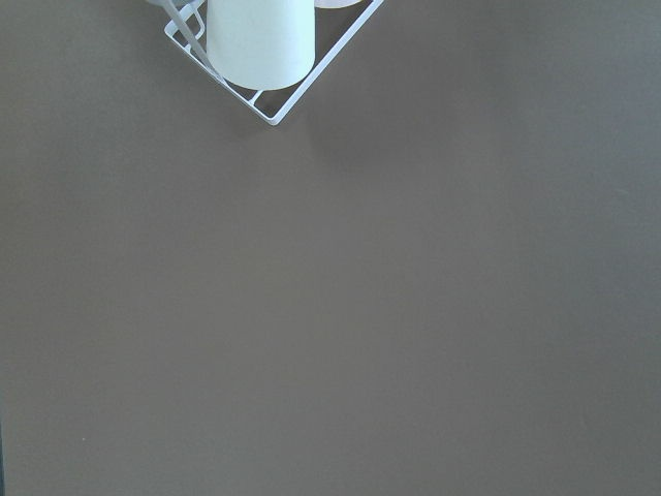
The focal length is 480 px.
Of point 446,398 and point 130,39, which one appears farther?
point 130,39

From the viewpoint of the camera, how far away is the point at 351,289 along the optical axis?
403 millimetres

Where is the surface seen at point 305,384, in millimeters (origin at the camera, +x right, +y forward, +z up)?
(-21, 399, -111)

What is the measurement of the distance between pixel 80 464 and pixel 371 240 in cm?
31.4

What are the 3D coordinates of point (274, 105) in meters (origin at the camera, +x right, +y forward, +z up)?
(-0.049, 0.419, 0.126)

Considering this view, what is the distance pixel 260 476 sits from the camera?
1.300 ft

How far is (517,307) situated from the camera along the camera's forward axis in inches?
15.39

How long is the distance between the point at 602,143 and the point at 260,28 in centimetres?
29.0

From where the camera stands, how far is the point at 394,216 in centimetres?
40.5

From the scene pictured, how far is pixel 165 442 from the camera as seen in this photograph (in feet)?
1.328

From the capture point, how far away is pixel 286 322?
405mm

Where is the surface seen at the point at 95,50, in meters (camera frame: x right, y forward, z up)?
(-0.216, 0.440, 0.184)

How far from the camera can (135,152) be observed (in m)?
0.428

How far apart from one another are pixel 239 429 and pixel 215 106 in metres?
0.279

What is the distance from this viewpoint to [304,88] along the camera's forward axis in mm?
418

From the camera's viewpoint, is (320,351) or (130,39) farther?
(130,39)

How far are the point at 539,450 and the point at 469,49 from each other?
336 mm

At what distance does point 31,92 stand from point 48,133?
44mm

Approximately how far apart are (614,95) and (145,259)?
421 millimetres

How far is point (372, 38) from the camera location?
1.375 feet

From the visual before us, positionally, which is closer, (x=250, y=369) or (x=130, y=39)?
(x=250, y=369)
